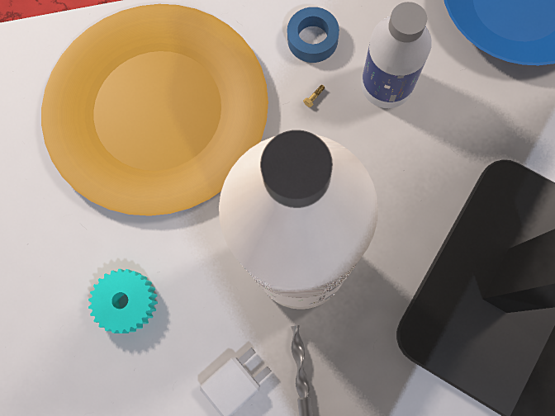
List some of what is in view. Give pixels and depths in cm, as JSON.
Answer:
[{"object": "charger", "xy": [232, 385], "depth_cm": 49.0}, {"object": "plate", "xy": [154, 109], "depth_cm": 56.8}, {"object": "bottle", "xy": [396, 56], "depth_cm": 47.1}]

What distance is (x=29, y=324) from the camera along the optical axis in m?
0.527

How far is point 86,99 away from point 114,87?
31 mm

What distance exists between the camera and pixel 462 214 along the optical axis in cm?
52.2

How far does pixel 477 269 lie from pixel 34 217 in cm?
43.4

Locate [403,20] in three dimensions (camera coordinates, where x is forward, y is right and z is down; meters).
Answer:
(0.449, 0.104, -0.155)

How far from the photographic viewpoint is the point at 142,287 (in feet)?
1.673

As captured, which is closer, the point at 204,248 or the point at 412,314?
the point at 412,314

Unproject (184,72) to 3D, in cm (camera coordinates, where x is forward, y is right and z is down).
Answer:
(57.6, -9.7, -14.2)

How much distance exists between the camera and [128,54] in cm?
58.2

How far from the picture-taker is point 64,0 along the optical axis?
4.448 ft

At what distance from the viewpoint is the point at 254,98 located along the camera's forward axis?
1.823ft

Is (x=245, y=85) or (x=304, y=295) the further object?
(x=245, y=85)

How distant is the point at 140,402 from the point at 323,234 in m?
0.329

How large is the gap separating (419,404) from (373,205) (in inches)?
10.99

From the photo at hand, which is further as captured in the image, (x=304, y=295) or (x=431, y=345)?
(x=431, y=345)

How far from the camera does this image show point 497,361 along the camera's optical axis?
49.0 cm

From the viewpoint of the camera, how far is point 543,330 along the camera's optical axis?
494mm
